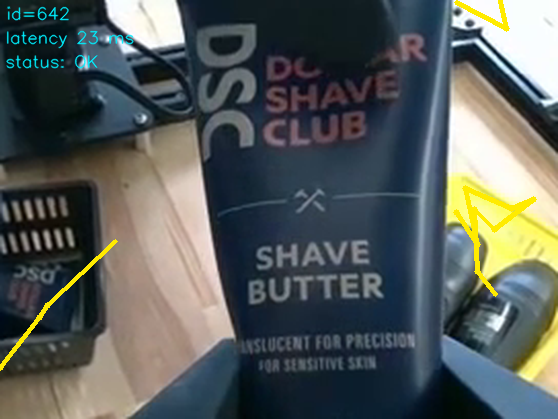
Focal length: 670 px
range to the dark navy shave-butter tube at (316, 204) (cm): 9
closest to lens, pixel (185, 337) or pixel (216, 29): pixel (216, 29)
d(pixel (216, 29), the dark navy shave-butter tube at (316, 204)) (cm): 3
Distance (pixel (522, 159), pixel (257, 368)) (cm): 49
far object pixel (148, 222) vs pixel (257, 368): pixel (148, 222)
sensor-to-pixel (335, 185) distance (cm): 9
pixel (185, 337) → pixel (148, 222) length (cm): 10
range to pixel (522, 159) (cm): 53
